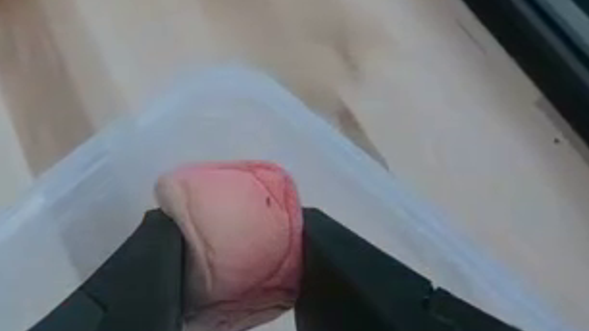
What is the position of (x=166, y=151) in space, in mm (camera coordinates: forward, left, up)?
(187, 39, 4)

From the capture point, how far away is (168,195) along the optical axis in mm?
104

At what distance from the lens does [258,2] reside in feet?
0.94

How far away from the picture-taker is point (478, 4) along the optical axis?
0.33 meters

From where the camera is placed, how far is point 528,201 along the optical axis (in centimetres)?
27.9

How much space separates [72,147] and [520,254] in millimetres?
177

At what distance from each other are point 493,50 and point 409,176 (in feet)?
0.30

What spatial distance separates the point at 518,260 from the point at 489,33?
118 millimetres

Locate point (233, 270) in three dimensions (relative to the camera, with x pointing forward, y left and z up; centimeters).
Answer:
(9.9, 1.0, -1.6)

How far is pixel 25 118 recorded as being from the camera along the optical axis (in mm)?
222

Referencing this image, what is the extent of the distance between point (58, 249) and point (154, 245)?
9.1cm

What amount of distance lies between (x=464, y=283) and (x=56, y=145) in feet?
0.52

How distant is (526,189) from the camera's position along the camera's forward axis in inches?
11.08

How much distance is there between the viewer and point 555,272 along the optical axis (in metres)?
0.27

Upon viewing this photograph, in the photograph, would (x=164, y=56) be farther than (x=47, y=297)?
Yes

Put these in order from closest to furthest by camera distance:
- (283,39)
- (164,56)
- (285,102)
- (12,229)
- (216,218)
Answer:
(216,218), (12,229), (285,102), (164,56), (283,39)

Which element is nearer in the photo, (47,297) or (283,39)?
(47,297)

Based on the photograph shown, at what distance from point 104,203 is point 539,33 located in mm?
221

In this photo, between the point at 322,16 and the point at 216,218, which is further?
the point at 322,16

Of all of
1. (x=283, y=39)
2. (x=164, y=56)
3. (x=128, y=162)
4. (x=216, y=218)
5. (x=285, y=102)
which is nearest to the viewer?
(x=216, y=218)

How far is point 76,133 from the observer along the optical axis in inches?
8.90

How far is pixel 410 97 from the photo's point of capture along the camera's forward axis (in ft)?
0.94

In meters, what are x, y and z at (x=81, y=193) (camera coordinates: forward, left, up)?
(0.166, 0.059, -0.008)
